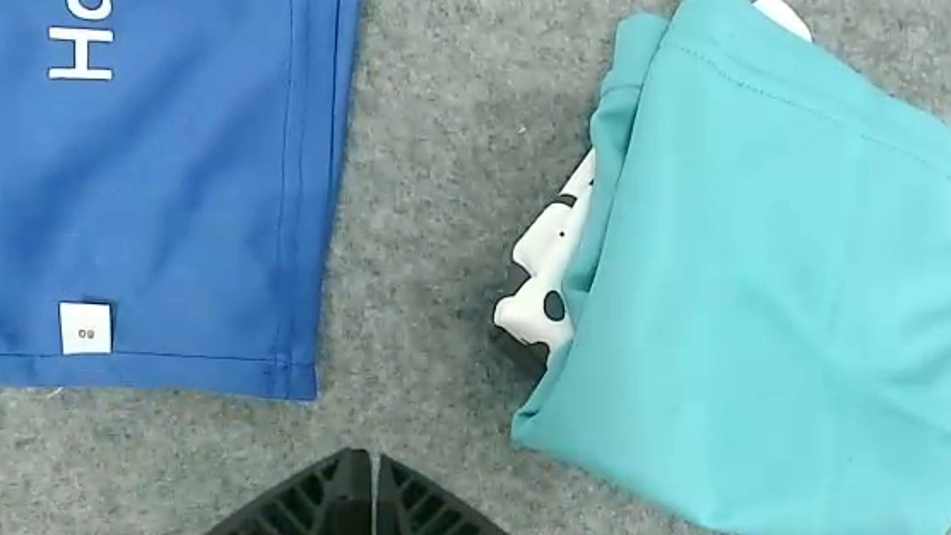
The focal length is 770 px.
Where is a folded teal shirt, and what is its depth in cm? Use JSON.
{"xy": [767, 277], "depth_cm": 25.2}
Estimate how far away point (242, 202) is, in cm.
25.7
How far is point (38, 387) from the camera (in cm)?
24.6
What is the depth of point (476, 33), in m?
0.294
